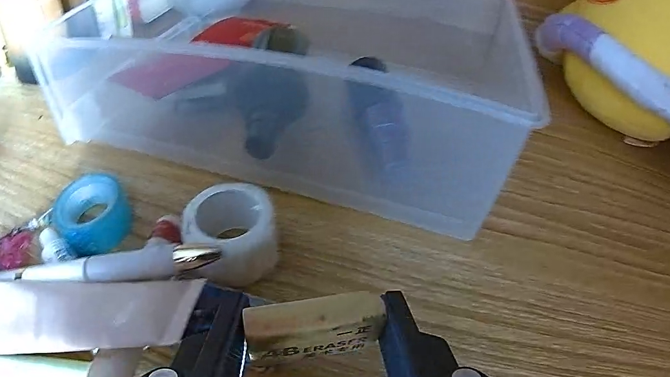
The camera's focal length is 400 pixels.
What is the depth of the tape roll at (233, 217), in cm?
15.2
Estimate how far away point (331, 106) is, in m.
0.145
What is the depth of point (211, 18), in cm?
30.8
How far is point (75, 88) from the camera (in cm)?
18.8
